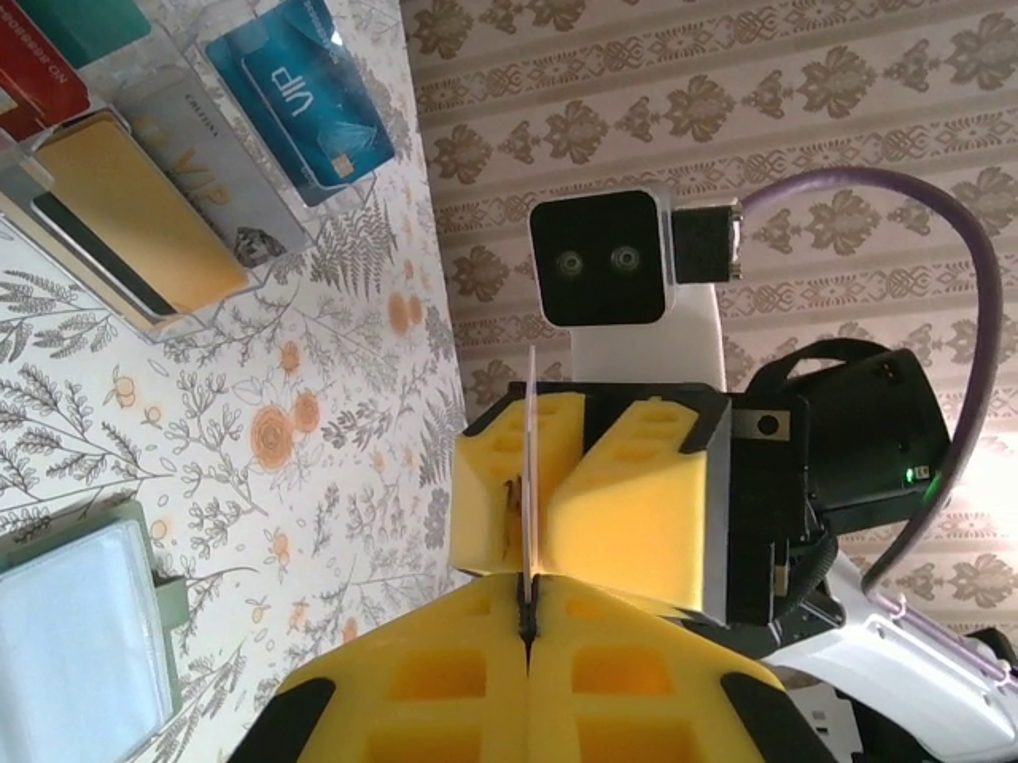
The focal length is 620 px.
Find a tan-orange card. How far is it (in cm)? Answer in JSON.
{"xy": [137, 215], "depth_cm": 25.1}
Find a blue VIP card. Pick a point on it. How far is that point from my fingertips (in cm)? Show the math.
Where the fingertips would meet: at (526, 609), depth ≈ 9.4 cm
Blue VIP card: at (303, 88), depth ≈ 27.7 cm
Ahead = object depth − fingertip depth = 27.7 − 9.4 = 18.3 cm
Right of the fingertips ≈ -9.7 cm
Down from the fingertips ≈ -16.7 cm
Total distance = √(ahead² + right² + down²) = √(18.3² + (-9.7)² + (-16.7)²) = 26.6 cm
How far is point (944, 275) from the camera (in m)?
0.616
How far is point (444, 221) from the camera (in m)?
0.749
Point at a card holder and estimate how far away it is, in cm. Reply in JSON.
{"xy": [80, 652], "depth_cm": 23.6}
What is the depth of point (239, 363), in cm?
35.7
